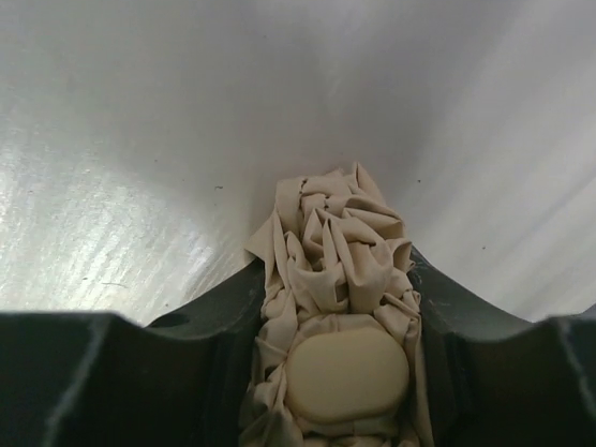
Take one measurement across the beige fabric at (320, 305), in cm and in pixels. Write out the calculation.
Physical size ≈ 3.3 cm
Edge pixels: (263, 305), (418, 305)
Size in the image = 418 − 263 = 155 px
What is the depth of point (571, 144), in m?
0.20
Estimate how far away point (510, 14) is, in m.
0.12
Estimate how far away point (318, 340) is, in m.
0.09
